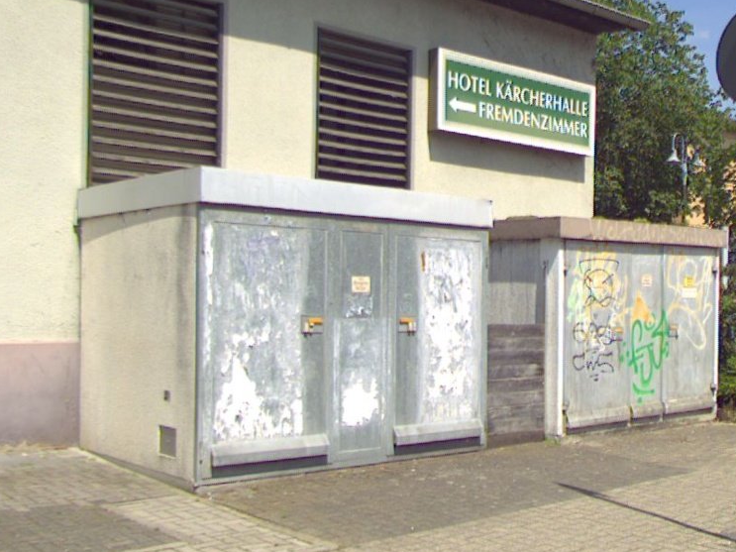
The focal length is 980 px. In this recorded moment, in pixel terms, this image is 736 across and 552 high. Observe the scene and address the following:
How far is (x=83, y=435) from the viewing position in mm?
8795

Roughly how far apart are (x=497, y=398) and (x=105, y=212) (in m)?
3.78

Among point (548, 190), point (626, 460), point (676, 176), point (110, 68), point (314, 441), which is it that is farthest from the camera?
point (676, 176)

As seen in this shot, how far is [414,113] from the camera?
1126 centimetres

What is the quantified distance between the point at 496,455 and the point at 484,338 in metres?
1.02

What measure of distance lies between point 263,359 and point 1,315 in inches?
100

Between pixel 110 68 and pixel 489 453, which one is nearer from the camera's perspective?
pixel 489 453

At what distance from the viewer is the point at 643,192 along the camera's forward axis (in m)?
22.7

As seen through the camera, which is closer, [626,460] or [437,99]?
[626,460]

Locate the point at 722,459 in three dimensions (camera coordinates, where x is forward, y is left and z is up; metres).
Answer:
(8.49, -3.18, -1.58)

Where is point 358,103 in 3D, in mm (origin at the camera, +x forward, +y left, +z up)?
(11871, 94, 1979)

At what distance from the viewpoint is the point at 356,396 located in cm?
798

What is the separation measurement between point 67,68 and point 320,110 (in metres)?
2.66

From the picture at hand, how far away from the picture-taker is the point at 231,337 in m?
7.26

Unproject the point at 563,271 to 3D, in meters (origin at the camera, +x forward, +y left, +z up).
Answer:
(9.47, -1.91, 0.05)

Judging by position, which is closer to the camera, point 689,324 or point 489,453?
point 489,453

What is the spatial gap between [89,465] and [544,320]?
4.31 metres

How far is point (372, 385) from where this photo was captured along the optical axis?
8023mm

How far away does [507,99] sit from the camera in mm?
11918

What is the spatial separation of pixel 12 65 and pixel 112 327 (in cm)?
226

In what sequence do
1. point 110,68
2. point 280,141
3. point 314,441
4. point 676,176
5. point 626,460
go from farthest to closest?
point 676,176 → point 280,141 → point 110,68 → point 626,460 → point 314,441

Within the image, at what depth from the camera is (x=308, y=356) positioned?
768 centimetres

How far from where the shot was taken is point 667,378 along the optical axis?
10508 mm
